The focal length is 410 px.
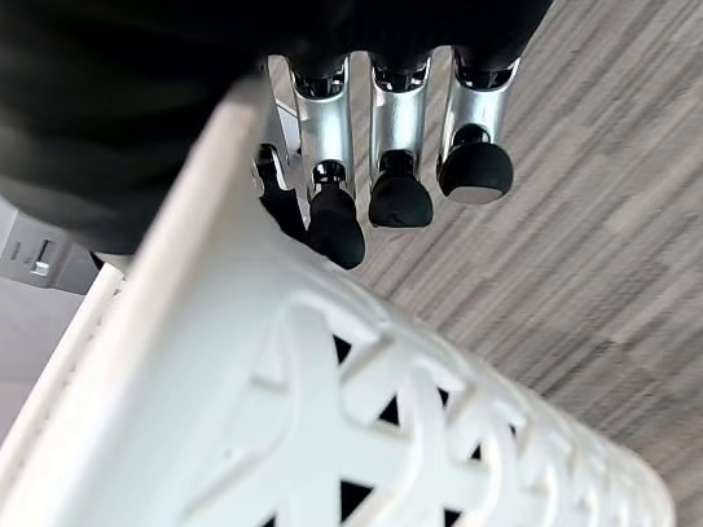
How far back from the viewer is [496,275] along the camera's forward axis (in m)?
0.763

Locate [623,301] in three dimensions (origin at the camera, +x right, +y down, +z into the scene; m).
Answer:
(0.420, 0.058, 0.630)

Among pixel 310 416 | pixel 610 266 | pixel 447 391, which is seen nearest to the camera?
pixel 310 416

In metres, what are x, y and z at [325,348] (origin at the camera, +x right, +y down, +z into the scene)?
(-0.004, 0.015, 0.069)

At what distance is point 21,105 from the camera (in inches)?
1.62

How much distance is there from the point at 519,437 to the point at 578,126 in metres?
0.770

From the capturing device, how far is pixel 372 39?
0.076 metres

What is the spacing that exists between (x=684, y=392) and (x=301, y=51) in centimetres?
71.7

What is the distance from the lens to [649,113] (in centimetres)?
66.1

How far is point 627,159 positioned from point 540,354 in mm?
346

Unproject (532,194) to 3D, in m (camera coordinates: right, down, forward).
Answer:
(0.330, -0.125, 0.748)

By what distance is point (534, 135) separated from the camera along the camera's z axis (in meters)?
0.767

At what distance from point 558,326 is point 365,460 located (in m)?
0.708

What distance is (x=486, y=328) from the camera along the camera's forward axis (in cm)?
75.9

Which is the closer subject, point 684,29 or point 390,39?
point 390,39

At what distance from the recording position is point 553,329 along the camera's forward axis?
0.686m

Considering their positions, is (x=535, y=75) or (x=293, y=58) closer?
(x=293, y=58)

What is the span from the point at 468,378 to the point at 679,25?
862mm

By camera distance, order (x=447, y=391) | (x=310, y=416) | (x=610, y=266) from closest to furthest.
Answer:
(x=310, y=416) < (x=447, y=391) < (x=610, y=266)

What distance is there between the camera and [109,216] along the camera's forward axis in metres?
0.055

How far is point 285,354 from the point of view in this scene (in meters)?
0.064

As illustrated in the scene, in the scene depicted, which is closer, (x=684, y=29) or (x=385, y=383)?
(x=385, y=383)

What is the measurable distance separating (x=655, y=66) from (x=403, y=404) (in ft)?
2.762
